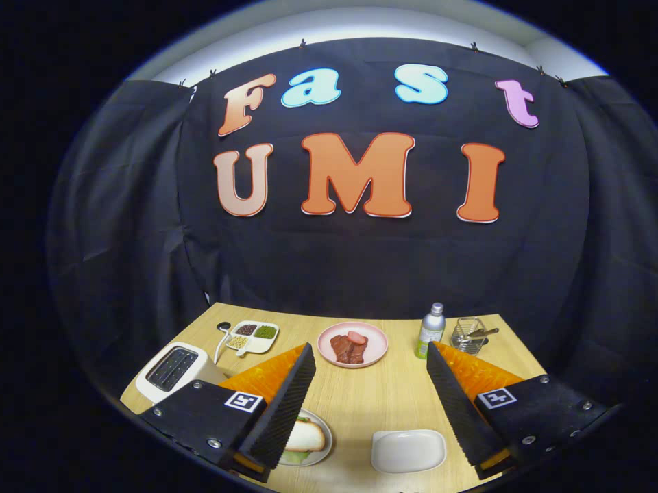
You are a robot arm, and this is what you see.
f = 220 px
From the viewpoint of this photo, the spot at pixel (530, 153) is 0.476m away.
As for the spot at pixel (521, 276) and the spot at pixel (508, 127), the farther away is the spot at pixel (521, 276).
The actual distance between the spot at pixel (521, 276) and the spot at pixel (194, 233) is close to 1.440m.
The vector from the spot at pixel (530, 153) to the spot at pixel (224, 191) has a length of 1.216m.
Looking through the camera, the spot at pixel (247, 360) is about 0.539m away.
